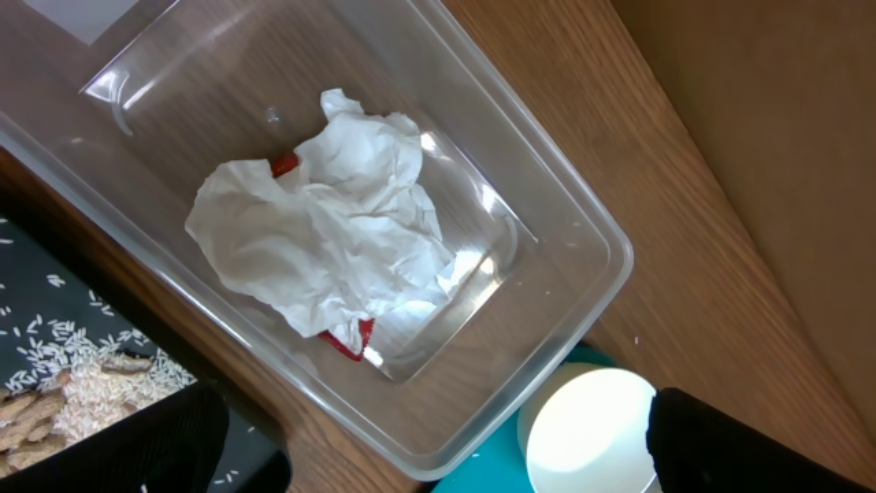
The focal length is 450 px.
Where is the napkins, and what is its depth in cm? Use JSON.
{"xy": [329, 218], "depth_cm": 27.5}
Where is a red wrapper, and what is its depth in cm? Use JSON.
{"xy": [351, 340], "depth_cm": 27.6}
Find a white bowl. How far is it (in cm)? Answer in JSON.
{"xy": [589, 432], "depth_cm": 36.8}
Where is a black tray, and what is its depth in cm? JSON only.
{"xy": [33, 274], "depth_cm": 27.2}
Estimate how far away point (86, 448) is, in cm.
6.3
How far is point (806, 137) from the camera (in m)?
0.30
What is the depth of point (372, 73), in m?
0.31
